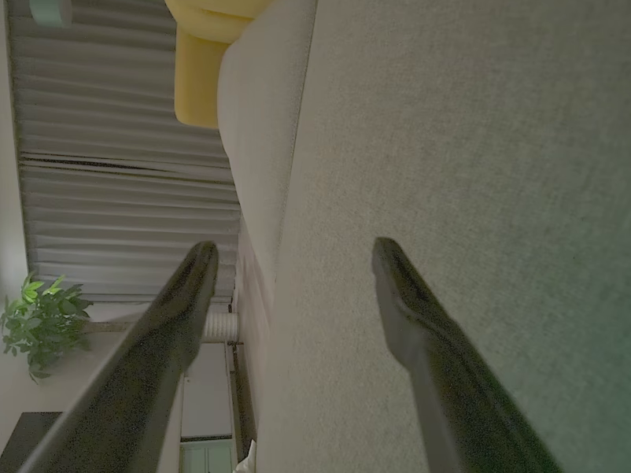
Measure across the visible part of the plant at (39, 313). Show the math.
Actual span ≈ 68.3 cm
Endpoints: (22, 287), (65, 353)
Span in the image = √((65 - 22)² + (353 - 287)²) = 79 px
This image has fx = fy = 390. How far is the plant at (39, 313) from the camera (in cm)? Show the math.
Distance = focal length · actual span / span in the image = 390 · 68.3 / 79 = 337.2 cm
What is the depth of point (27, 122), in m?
3.330
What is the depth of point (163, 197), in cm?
376.5
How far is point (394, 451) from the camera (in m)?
0.183
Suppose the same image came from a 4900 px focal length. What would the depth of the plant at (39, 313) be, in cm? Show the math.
Distance = focal length · actual span / span in the image = 4900 · 68.3 / 79 = 4236.3 cm
